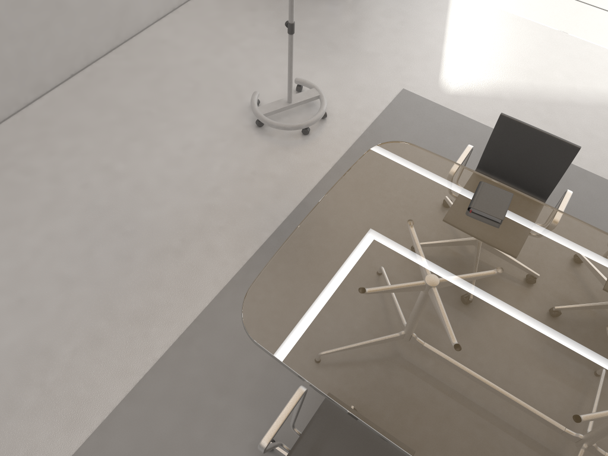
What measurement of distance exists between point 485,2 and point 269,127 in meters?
2.54

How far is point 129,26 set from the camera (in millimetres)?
4231

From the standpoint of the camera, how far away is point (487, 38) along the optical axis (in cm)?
447

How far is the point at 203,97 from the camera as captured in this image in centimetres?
391

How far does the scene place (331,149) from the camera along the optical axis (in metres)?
3.64

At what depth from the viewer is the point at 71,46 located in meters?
3.87

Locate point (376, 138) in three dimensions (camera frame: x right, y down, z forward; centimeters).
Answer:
(51, -63, 371)

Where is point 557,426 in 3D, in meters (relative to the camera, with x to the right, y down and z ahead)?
(0.90, 0.70, 1.87)

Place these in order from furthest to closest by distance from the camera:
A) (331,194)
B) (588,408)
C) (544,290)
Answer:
1. (331,194)
2. (544,290)
3. (588,408)

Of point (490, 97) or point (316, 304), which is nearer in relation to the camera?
point (316, 304)

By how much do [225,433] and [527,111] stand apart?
3.11 metres

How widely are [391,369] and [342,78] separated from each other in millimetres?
2710

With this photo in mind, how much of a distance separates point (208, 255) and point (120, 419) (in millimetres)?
1000

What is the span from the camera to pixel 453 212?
7.95ft

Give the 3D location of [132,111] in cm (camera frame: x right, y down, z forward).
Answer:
(-123, -84, 379)

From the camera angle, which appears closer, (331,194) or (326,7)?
(331,194)

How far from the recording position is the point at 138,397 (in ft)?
8.50

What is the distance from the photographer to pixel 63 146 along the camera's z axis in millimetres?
3567

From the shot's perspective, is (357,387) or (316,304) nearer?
(357,387)

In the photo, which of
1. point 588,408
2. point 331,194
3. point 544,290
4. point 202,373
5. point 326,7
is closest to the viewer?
point 588,408

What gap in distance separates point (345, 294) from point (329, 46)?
2.80 meters

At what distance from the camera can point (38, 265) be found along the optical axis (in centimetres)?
302

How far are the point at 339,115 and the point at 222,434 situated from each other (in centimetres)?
234
